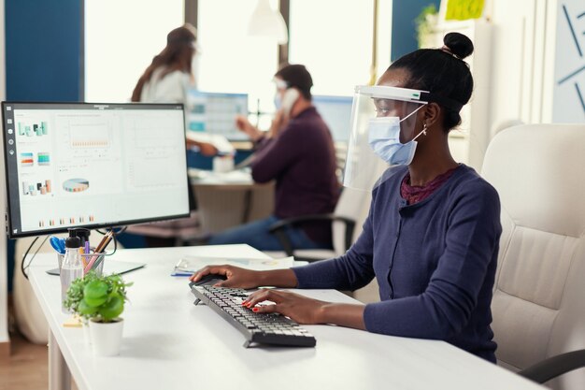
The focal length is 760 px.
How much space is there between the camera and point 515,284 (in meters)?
1.76

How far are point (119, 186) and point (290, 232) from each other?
1.64 meters

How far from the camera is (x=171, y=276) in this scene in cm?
187

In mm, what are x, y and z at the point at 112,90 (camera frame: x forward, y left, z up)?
(4945, 1175, 683)

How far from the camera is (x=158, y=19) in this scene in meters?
5.09

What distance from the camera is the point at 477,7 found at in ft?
13.0

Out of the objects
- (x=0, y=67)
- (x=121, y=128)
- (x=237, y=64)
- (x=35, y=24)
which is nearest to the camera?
(x=121, y=128)

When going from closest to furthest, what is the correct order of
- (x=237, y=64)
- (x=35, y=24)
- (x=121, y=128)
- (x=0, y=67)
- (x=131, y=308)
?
(x=131, y=308) → (x=121, y=128) → (x=0, y=67) → (x=35, y=24) → (x=237, y=64)

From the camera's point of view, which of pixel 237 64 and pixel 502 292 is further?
pixel 237 64

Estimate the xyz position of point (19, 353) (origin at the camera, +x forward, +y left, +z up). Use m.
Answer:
(3.34, 1.20, -0.70)

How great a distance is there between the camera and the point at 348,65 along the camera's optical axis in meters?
5.73

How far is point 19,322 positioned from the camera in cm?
357

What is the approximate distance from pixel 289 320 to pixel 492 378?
1.25 ft

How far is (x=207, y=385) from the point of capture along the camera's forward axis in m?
1.08

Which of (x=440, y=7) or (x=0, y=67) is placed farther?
(x=440, y=7)

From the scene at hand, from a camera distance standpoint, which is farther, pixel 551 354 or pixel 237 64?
pixel 237 64

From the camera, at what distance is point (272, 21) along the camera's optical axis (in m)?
4.80

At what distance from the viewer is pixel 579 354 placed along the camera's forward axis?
1.41 meters

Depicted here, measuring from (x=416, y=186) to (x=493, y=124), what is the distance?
2913mm

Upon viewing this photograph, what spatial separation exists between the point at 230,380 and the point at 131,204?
1018 millimetres

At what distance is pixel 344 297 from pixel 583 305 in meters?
0.50

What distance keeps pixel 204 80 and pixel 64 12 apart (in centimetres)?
117

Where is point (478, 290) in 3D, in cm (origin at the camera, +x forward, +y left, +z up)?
(139, -34, -17)
